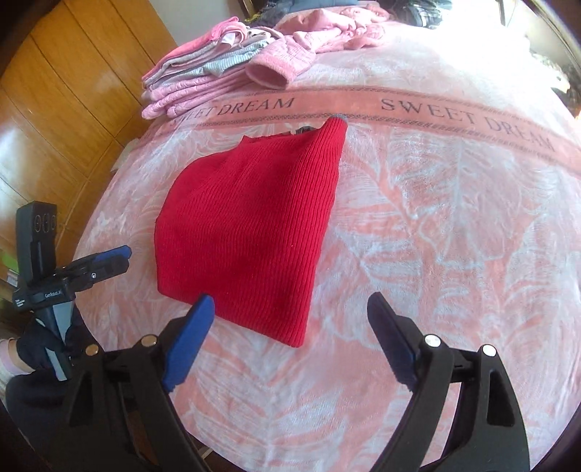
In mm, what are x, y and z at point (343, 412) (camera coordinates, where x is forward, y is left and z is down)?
(167, -52, 174)

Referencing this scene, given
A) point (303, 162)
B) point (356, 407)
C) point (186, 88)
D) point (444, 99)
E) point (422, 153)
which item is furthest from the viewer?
point (186, 88)

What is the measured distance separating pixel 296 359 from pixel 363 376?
0.071 metres

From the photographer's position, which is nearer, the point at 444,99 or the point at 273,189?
the point at 273,189

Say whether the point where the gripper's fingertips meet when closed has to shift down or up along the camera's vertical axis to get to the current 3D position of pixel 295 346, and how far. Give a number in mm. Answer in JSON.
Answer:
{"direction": "down", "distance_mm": 68}

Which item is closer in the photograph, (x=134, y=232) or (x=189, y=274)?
(x=189, y=274)

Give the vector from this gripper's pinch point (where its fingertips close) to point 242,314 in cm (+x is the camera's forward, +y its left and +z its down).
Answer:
(8.5, 5.1, 4.2)

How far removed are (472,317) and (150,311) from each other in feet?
1.383

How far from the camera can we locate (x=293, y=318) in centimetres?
19.8

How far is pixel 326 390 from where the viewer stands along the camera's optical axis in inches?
7.17

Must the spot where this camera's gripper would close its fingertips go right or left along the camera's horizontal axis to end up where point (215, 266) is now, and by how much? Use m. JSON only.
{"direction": "left", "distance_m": 0.086}

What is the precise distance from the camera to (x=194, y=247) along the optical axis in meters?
0.250

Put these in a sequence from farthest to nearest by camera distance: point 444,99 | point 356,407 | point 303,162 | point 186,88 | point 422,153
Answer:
point 186,88
point 444,99
point 422,153
point 303,162
point 356,407

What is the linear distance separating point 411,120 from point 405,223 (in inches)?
7.95

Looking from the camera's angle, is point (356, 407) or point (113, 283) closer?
point (356, 407)

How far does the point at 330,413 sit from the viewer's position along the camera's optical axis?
169mm

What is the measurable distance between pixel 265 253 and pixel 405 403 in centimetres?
21.2

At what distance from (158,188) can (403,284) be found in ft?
1.520

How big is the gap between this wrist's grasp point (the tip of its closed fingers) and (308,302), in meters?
0.078

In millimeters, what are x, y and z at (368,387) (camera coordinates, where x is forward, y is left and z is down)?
(172, -75, 147)

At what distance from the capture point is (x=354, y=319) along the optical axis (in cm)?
20.7

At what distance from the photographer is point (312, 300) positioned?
227mm

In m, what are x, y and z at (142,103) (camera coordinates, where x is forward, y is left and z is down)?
(1.311, 1.263, -1.142)

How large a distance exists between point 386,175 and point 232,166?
0.677ft

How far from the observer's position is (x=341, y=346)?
198 mm

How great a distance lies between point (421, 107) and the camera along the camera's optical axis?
30.2 centimetres

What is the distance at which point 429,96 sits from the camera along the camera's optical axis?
312 mm
